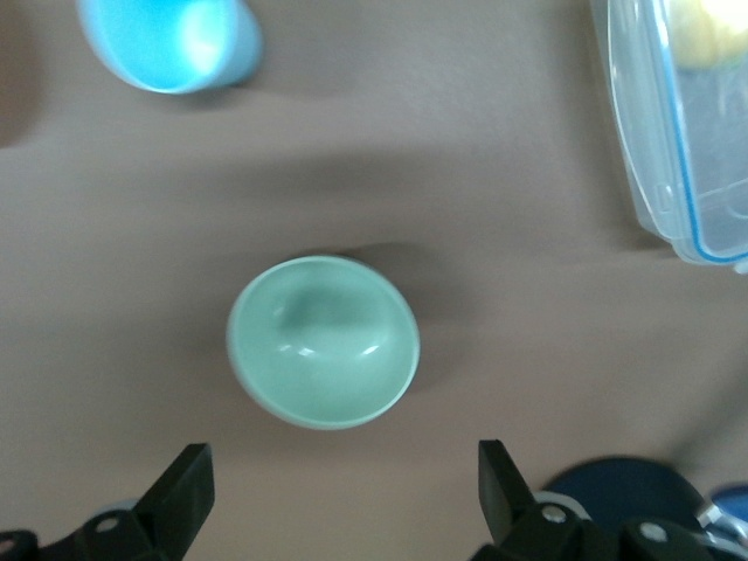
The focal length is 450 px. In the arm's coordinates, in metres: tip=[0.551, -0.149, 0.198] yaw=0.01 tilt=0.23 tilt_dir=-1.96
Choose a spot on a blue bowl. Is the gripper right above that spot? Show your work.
Blue bowl: pixel (165, 46)
Going straight down, the gripper lands at: (380, 287)
Offset right in the picture ≈ -0.142 m
Offset up in the picture ≈ 0.164 m
Picture right, in the arm's axes = (cos(yaw), sin(yaw)) = (cos(0.01), sin(0.01)) = (1.000, 0.010)
Picture up, in the arm's axes = (-sin(yaw), cos(yaw)) = (-0.010, 1.000)
Move = offset right × picture right + offset up × picture up = -0.142 × (1.000, 0.010) + 0.164 × (-0.010, 1.000) = (-0.144, 0.163) m
Goal = tip + move = (0.551, -0.149) + (-0.144, 0.163) = (0.407, 0.014) m
Length of the move = √((-0.144)² + 0.163²) = 0.217 m
Lined up (within 0.02 m)? 0.217 ≥ 0.02, so no
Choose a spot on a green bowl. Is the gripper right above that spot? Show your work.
Green bowl: pixel (323, 336)
Going straight down, the gripper lands at: (380, 287)
Offset right in the picture ≈ -0.050 m
Offset up in the picture ≈ -0.052 m
Picture right, in the arm's axes = (cos(yaw), sin(yaw)) = (cos(0.01), sin(0.01)) = (1.000, 0.010)
Picture up, in the arm's axes = (-sin(yaw), cos(yaw)) = (-0.010, 1.000)
Move = offset right × picture right + offset up × picture up = -0.050 × (1.000, 0.010) + (-0.052) × (-0.010, 1.000) = (-0.049, -0.052) m
Goal = tip + move = (0.551, -0.149) + (-0.049, -0.052) = (0.502, -0.201) m
Length of the move = √((-0.049)² + (-0.052)²) = 0.071 m
Lined up (within 0.02 m)? 0.071 ≥ 0.02, so no
